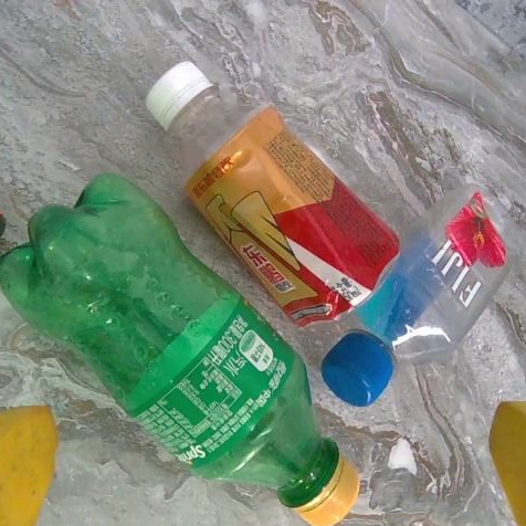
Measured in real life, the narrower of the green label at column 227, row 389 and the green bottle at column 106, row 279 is the green label.
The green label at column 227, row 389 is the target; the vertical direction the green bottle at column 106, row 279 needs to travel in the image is down.
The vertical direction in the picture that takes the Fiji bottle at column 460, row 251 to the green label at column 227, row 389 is down.
